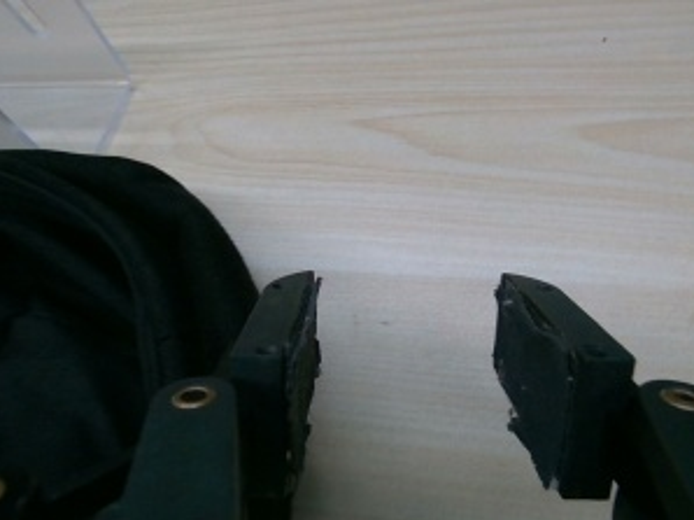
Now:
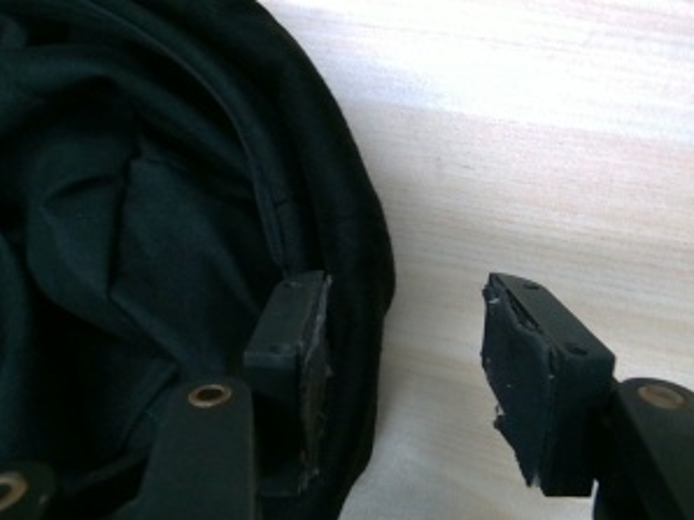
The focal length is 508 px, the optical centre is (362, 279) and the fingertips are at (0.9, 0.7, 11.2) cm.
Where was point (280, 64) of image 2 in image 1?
[181, 215]
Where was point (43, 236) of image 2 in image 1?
out of view
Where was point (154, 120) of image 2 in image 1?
[50, 281]
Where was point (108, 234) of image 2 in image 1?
out of view
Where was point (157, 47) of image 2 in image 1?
[60, 204]
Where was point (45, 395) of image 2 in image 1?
out of view
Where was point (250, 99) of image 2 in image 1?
[144, 242]
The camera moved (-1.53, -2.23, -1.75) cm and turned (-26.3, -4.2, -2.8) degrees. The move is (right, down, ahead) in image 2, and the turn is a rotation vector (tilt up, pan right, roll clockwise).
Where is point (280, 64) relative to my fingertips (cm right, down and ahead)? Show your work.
In image 1: (181, 215)
Lens distortion: small
Without the rotation = (181, 215) rotated by (26.3, 4.2, 2.8) degrees = (203, -62)
Shift in y = -62 - 64 = -126 px
Pixels from centre = -62 - 279 = -341 px
Depth = (focal length · move down - pixels from centre · move ahead) / shift = (508 · (-2.23) - (-341) · (-1.75)) / (-126) = (-1132.84 - 596.75) / (-126) = -1729.59 / (-126) = 13.7 cm
Right of the camera = (x - centre x) · depth / focal length = (280 - 362) · 13.7 / 508 = -2.2 cm
Down from the camera = (y - centre y) · depth / focal length = (64 - 279) · 13.7 / 508 = -5.8 cm
From the fingertips = (right, down, depth) - fingertips = (-2.2, -5.8, 13.7) - (0.9, 0.7, 11.2) = (-3.1, -6.5, 2.5) cm
Between the fingers? no
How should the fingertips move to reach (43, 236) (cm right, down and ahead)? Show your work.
In image 1: out of view, so can't triangulate
Depth by eye ≈ 14.5 cm
Right of the camera = (x - centre x) · depth / focal length = (43 - 362) · 14.5 / 508 = -9.1 cm
Down from the camera = (y - centre y) · depth / focal length = (236 - 279) · 14.5 / 508 = -1.2 cm
From the fingertips = (right, down, depth) - fingertips = (-9.1, -1.2, 14.5) - (0.9, 0.7, 11.2) = (-10.0, -1.9, 3.3) cm
Between the fingers? no
